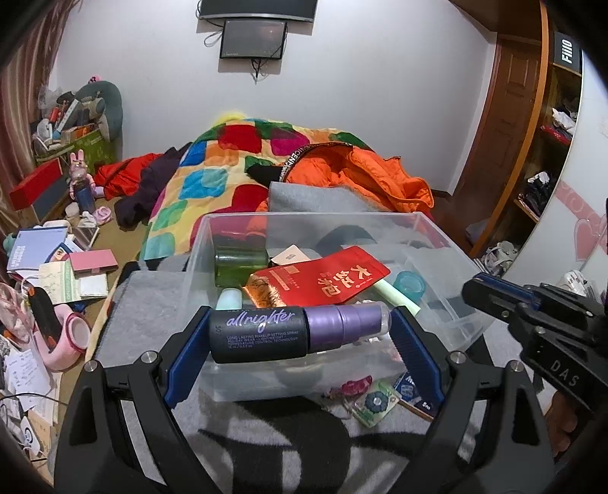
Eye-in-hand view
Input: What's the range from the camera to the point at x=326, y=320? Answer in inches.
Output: Maybe 4.0 inches.
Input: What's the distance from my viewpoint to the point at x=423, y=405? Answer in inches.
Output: Maybe 5.4 inches.
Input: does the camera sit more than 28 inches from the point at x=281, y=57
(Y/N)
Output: Y.
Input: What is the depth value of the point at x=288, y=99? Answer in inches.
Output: I'd estimate 55.0 inches.
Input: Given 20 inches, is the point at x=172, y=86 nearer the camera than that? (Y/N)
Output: N.
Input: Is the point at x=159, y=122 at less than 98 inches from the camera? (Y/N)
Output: Y.
